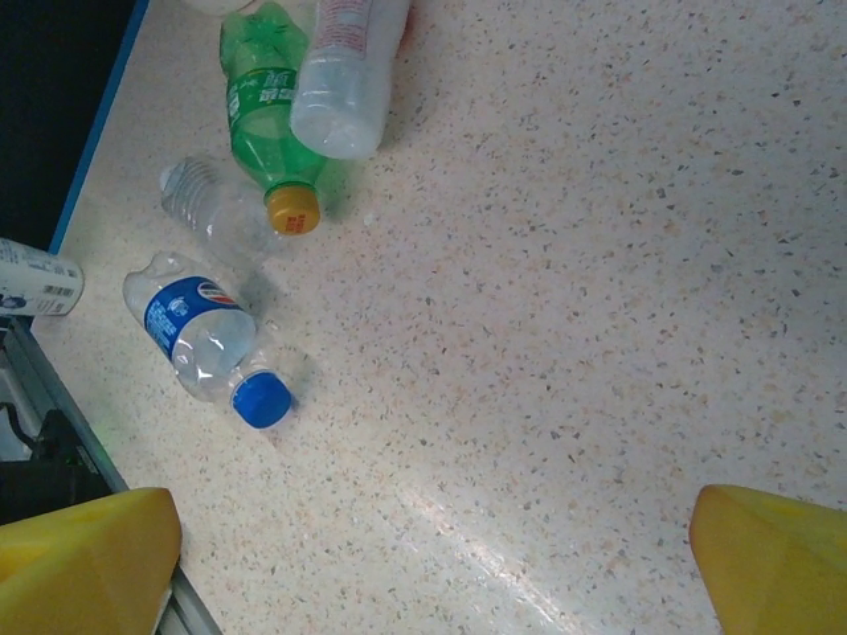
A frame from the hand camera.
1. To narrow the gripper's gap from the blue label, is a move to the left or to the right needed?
left
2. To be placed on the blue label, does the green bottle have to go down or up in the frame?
down
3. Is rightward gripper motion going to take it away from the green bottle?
yes
